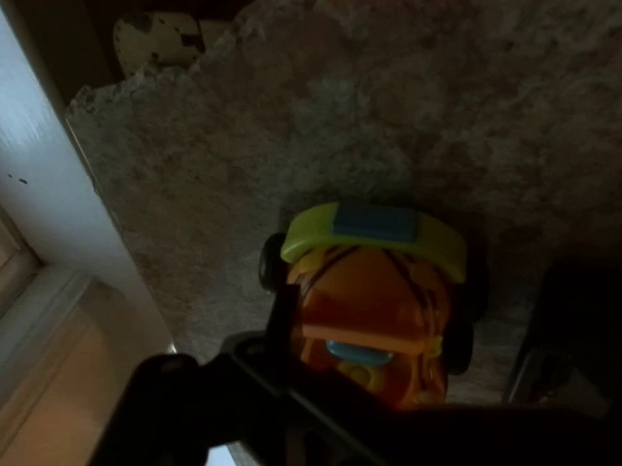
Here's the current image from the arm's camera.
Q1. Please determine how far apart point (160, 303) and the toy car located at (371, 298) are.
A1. Approximately 7.2 inches.

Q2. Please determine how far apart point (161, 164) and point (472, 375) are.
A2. Approximately 8.0 inches.

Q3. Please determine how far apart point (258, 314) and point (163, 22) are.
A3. Approximately 6.3 inches.

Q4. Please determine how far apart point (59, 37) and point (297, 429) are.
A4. Approximately 9.4 inches.

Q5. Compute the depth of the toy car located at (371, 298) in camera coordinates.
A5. Approximately 6.1 inches.

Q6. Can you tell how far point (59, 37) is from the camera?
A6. Approximately 9.7 inches.

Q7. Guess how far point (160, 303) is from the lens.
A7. Approximately 11.7 inches.

